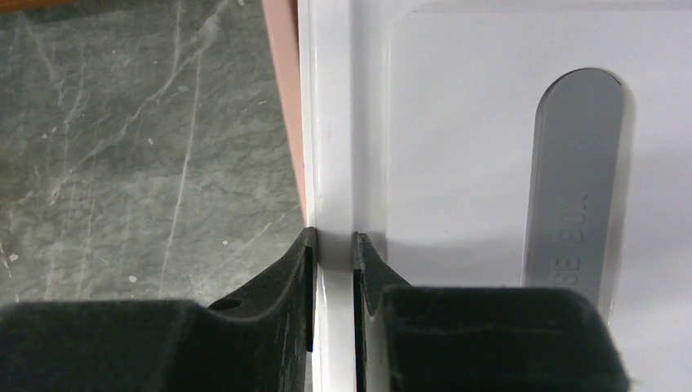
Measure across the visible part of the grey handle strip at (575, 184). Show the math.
Physical size ≈ 3.7 cm
Edge pixels: (530, 178), (613, 189)
Apparent size = √((613 - 530)² + (189 - 178)²) = 84 px
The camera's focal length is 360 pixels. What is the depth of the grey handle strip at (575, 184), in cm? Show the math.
Distance from the camera = focal length · physical size / apparent size = 360 · 3.7 / 84 = 15.9 cm
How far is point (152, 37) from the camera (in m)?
0.29
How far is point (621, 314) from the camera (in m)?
0.16
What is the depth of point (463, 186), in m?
0.15
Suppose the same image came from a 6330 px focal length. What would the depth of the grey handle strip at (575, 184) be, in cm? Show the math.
Distance from the camera = focal length · physical size / apparent size = 6330 · 3.7 / 84 = 278.8 cm
